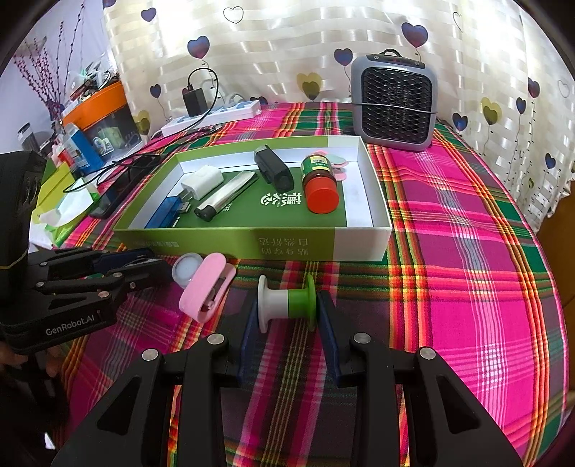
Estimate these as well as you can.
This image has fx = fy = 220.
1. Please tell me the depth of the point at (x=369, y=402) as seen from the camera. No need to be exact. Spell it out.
Five centimetres.
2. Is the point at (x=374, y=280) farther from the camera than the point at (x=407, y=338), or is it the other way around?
The point at (x=374, y=280).
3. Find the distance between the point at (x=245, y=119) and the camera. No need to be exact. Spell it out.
Forty-two centimetres.
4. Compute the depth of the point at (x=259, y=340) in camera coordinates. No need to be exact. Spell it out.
Thirteen centimetres.
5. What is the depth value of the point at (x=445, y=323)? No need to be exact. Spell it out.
Eleven centimetres.
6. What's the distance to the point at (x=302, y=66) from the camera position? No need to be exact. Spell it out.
Thirty-nine centimetres.
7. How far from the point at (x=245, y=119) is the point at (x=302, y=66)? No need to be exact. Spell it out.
Nineteen centimetres.
